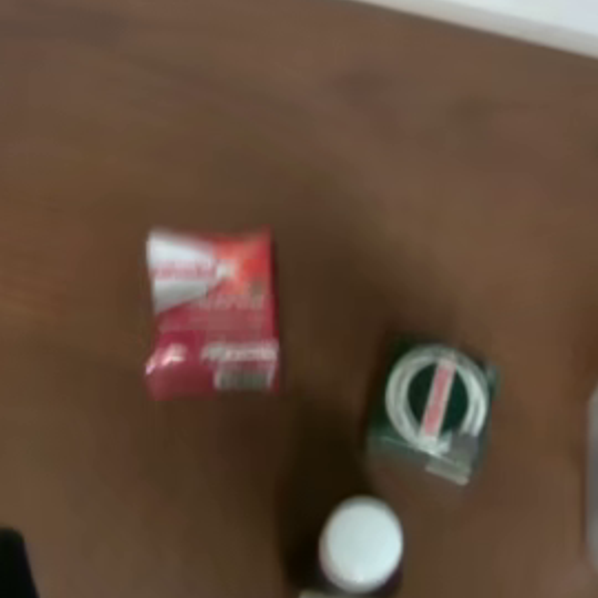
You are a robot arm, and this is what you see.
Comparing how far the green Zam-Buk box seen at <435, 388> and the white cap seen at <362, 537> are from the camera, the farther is the green Zam-Buk box.
